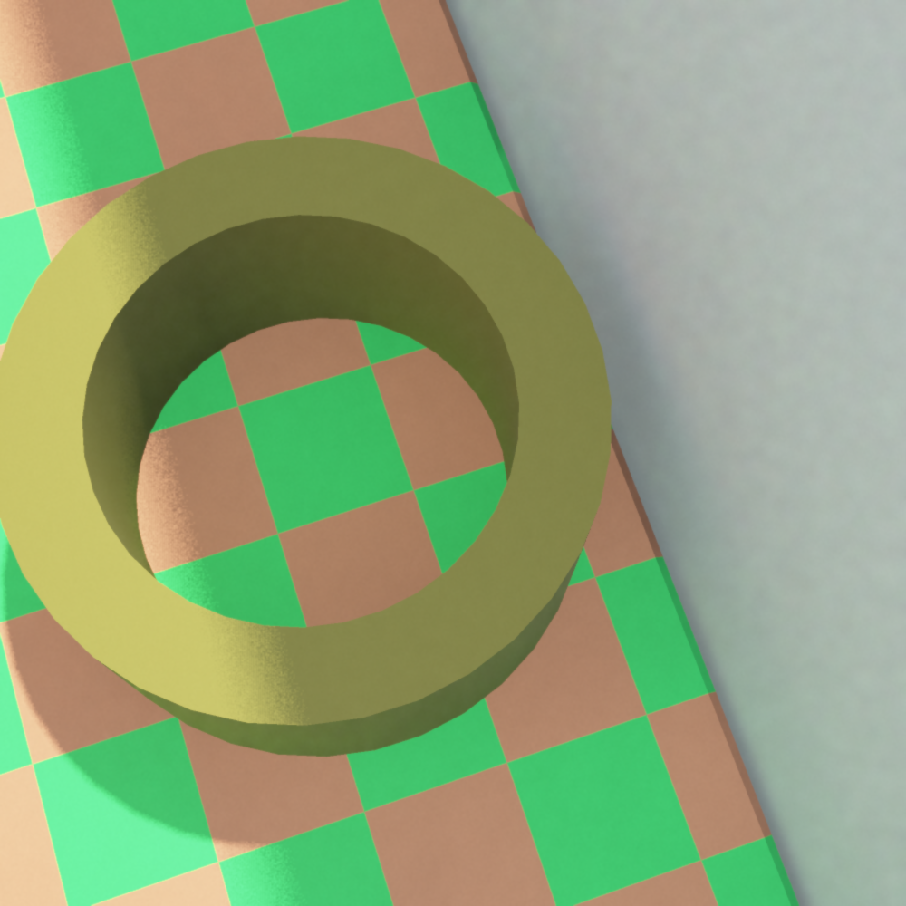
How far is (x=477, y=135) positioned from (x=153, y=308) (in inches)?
3.63

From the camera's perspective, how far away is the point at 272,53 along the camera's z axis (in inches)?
13.04

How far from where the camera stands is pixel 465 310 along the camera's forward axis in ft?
0.90

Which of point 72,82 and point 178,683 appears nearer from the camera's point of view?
point 178,683

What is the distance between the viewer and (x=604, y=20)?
9.06 inches

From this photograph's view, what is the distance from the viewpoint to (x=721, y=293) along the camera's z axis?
216mm

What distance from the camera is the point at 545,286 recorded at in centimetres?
26.2

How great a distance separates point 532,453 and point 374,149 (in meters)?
0.07

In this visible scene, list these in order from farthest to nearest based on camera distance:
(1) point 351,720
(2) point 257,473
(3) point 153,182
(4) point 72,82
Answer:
(4) point 72,82
(2) point 257,473
(3) point 153,182
(1) point 351,720

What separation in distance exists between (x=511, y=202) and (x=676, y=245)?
0.10 m

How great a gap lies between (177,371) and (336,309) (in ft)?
0.12

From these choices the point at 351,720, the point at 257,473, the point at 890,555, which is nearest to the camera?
the point at 890,555

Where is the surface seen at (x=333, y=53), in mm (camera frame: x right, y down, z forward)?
(-27, -91, 331)

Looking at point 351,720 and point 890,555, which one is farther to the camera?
point 351,720

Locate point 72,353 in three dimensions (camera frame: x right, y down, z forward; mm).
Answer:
(-67, -17, 257)

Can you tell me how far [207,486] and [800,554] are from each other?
13.1cm

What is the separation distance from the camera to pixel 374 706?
239mm

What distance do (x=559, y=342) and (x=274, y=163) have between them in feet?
0.20

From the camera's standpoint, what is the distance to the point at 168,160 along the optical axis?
0.32m

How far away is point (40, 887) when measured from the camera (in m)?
0.28

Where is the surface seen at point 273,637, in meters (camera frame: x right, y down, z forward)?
(-0.030, 0.031, 0.242)

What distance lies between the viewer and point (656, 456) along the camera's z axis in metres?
0.28
